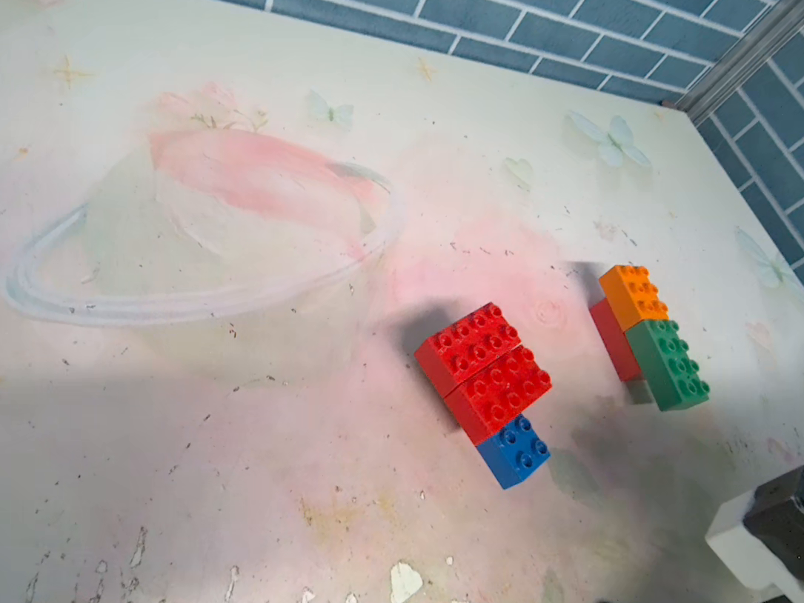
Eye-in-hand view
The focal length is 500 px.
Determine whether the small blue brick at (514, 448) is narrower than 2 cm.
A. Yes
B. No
B. No

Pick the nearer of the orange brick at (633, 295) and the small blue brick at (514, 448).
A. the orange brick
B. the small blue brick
B. the small blue brick

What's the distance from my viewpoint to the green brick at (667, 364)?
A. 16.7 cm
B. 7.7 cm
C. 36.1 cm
C. 36.1 cm

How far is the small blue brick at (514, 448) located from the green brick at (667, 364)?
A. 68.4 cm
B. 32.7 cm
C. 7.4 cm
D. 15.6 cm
D. 15.6 cm

